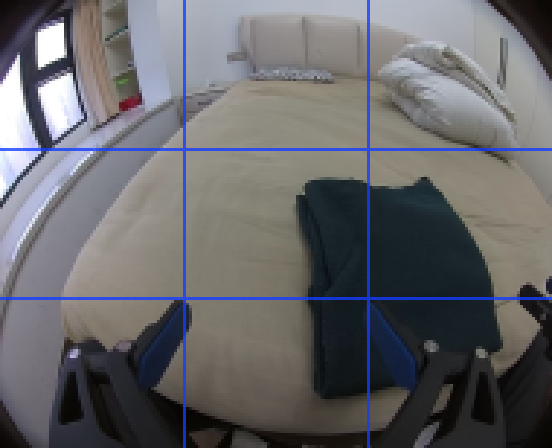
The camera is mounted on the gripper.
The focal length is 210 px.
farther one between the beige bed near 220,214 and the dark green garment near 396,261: The beige bed
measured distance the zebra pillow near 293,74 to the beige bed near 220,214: 142.1 centimeters
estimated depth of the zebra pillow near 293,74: 114.4 centimeters
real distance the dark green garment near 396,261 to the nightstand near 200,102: 194.0 centimeters
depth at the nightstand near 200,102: 148.4 centimeters
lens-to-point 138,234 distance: 26.5 centimeters
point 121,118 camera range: 124.3 centimeters
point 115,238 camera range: 26.2 centimeters
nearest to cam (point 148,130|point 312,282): Point 312,282
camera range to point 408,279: 18.8 centimeters
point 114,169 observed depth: 96.6 centimeters
